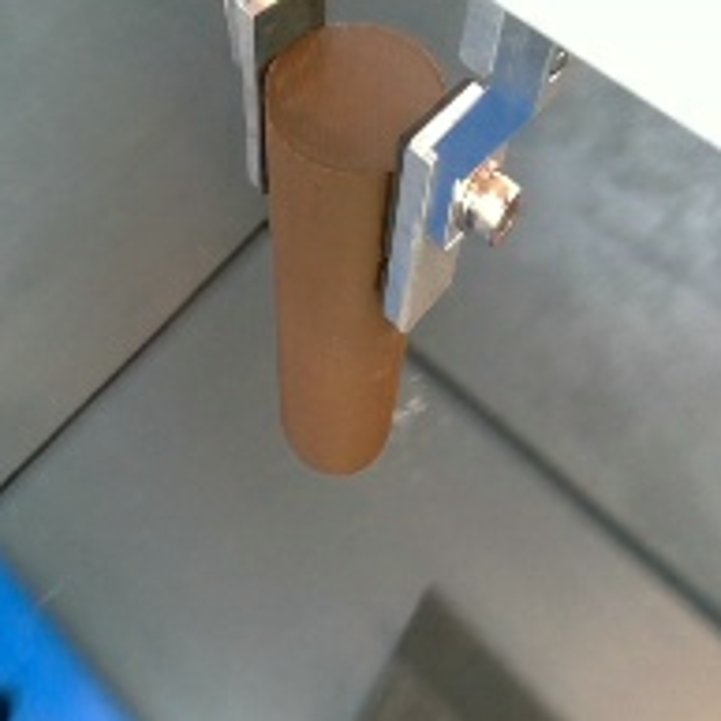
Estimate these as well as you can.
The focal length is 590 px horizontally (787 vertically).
**Where along the depth axis is pixel (427,412), counting from the camera?**
About 445 mm

**What's the z-distance of pixel (110,371) from the camera?**
About 426 mm

**How much greater is the camera distance to pixel (573,480) than to pixel (345,117)?**
About 284 mm

**How far back from the lens is pixel (610,211)?**
About 400 mm

**distance from camera to pixel (416,480)?**
About 419 mm

**What's the distance from my viewpoint to pixel (330,143)?**
About 128 mm

